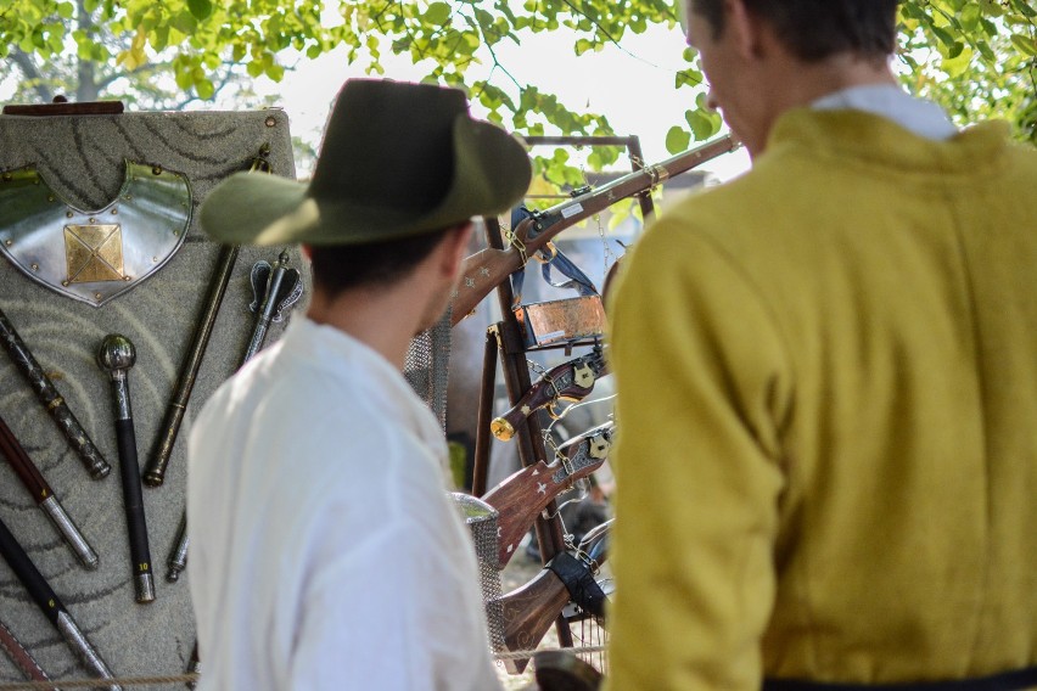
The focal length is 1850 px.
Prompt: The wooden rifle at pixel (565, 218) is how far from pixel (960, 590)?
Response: 6.9 feet.

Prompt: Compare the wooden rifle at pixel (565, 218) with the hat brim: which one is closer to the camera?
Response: The hat brim.

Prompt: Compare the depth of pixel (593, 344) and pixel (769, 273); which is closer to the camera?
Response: Pixel (769, 273).

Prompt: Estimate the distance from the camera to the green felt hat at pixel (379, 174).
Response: 6.5 feet.

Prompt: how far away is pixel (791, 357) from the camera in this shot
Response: 5.5 feet.

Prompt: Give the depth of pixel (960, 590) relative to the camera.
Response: 5.7 feet.

